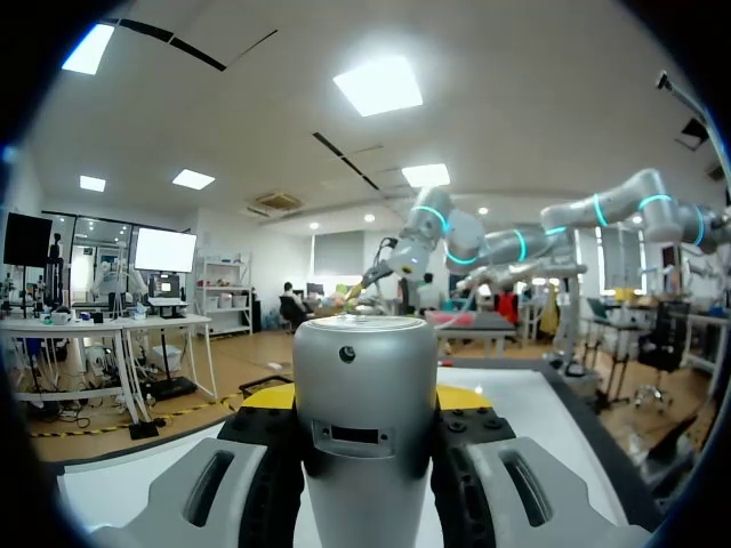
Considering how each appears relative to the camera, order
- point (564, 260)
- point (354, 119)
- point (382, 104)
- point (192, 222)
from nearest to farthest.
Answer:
point (564, 260), point (382, 104), point (354, 119), point (192, 222)

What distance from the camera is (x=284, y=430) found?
68mm

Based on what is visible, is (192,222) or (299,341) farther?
(192,222)

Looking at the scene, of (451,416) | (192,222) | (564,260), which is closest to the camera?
(451,416)

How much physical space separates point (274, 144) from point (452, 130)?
2004mm

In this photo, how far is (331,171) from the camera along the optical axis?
123.91 inches

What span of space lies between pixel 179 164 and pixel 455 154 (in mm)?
3675

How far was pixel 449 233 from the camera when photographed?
22.92 inches

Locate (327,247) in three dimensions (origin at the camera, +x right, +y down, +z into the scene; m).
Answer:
(-1.059, -0.858, 5.734)

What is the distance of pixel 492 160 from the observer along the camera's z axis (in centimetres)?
255.7

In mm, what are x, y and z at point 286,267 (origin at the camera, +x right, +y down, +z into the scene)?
(-2092, -370, 5701)

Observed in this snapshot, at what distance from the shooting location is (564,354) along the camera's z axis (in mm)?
1679

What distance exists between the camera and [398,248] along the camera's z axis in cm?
53.3

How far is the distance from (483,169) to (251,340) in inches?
185.43

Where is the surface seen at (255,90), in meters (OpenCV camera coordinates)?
(-0.993, -1.648, 1.401)

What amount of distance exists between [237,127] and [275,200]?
2.19m

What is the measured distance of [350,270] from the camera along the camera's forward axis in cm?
556.7

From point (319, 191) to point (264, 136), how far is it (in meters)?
1.71

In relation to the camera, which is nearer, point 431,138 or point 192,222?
point 431,138

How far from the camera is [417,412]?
0.234 feet

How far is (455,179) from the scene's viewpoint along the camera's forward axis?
328.1 cm

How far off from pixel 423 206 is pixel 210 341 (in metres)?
4.29
